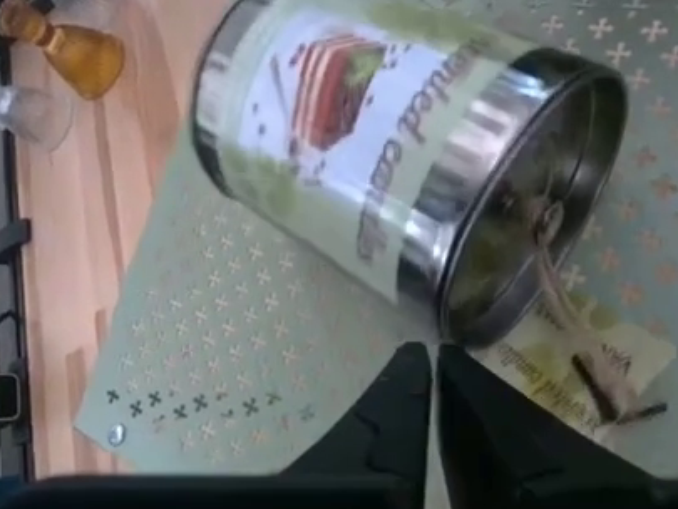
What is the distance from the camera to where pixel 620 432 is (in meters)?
0.137

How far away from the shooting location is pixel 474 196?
0.102 meters

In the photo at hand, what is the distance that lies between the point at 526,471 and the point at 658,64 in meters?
0.140

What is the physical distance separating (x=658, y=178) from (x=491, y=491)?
11.6cm

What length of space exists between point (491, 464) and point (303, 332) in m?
0.135

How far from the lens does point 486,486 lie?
0.069 m

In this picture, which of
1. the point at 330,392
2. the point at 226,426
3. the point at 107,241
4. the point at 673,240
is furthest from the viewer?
the point at 107,241

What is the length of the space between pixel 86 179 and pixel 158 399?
0.387 metres

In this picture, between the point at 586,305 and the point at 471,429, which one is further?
the point at 586,305

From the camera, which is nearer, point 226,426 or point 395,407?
point 395,407

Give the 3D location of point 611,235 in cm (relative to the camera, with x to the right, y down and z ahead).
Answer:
(7.7, -0.5, 14.7)

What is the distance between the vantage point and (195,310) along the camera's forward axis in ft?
0.743

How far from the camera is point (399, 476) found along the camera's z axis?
0.057 metres

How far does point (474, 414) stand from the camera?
0.241 ft

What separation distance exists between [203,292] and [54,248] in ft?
1.294

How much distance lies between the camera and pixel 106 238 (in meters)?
0.515

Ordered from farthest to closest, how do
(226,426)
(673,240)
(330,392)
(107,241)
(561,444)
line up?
(107,241) → (226,426) → (330,392) → (673,240) → (561,444)

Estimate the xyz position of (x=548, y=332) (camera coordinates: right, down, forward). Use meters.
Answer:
(0.060, 0.022, 0.151)

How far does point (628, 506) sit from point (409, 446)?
0.100 ft

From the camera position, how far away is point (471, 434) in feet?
0.247

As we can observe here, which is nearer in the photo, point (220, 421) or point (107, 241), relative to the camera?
point (220, 421)

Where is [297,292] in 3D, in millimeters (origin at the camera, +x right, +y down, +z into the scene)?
(-15, 14, 202)

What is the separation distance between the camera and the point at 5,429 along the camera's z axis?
0.513 metres
